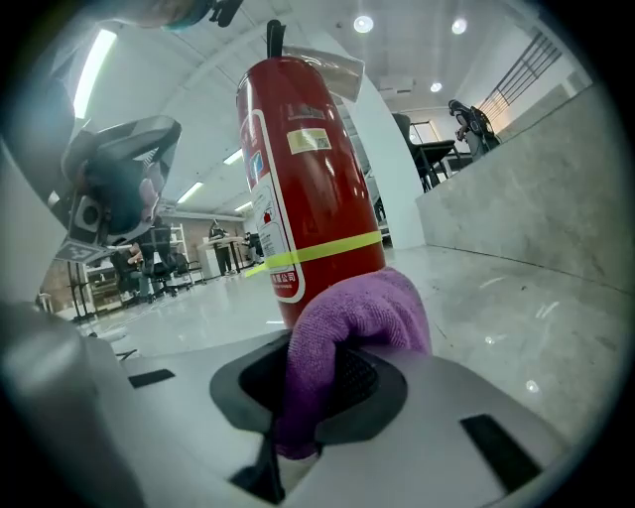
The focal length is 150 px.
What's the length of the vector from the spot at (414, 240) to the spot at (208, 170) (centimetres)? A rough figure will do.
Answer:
475 centimetres.
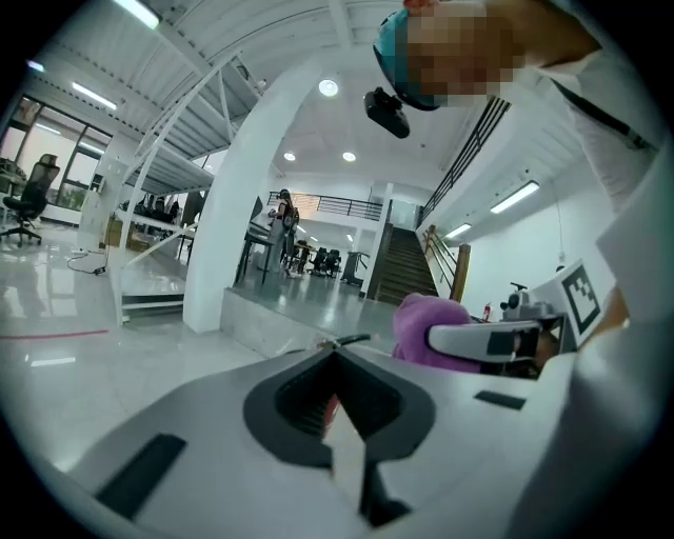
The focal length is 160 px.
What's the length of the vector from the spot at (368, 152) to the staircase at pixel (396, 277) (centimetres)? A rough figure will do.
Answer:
537 centimetres.
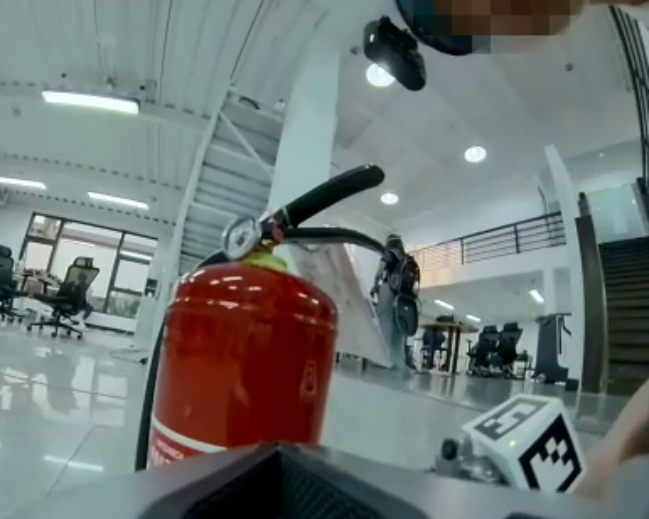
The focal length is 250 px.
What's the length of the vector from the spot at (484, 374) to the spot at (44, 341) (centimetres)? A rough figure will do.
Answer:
588 centimetres.
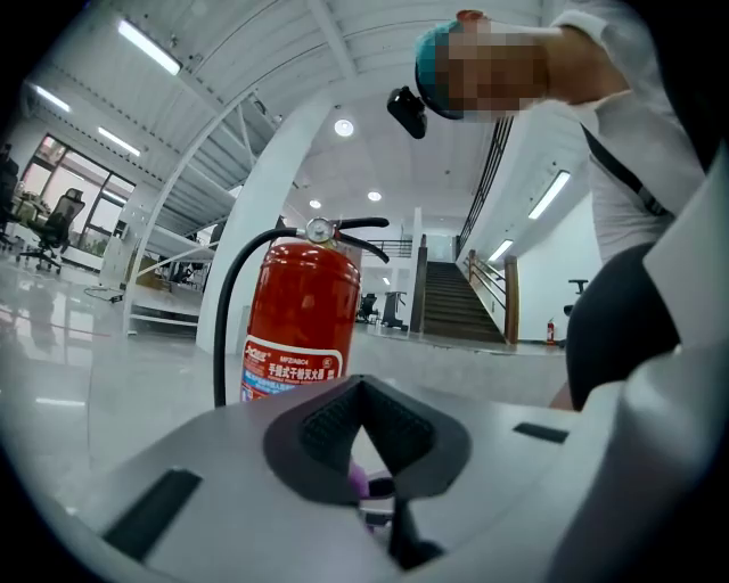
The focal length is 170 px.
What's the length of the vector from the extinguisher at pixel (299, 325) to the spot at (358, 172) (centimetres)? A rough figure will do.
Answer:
714 centimetres.
